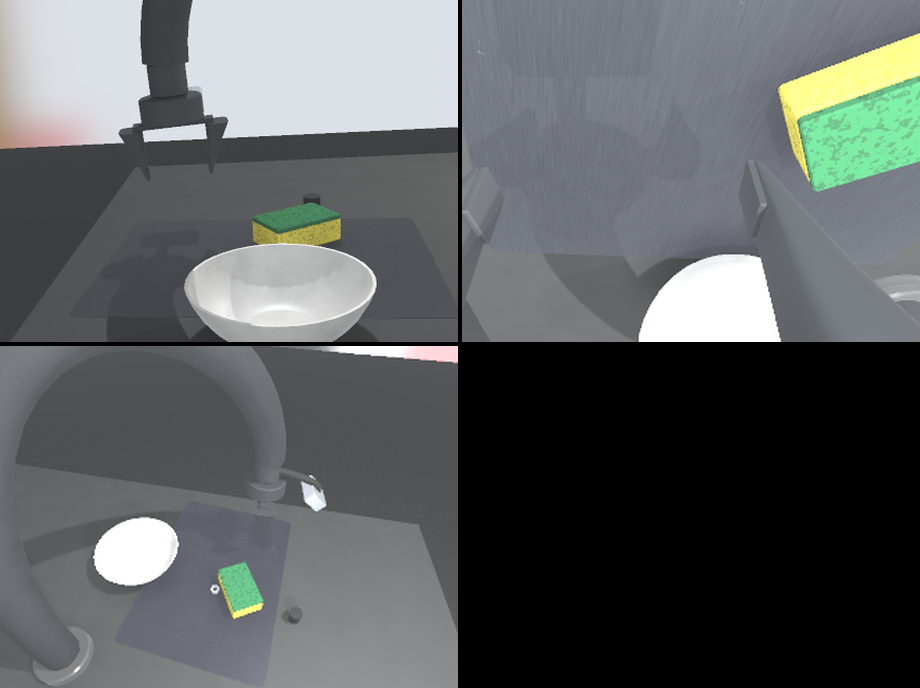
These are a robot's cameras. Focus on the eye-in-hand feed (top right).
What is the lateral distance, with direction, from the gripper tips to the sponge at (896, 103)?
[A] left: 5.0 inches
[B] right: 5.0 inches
B
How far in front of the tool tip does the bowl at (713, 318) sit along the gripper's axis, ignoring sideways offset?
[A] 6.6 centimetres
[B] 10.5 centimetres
A
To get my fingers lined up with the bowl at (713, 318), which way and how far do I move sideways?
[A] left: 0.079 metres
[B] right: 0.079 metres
B
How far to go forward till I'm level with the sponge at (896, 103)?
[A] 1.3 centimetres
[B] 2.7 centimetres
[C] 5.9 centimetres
C
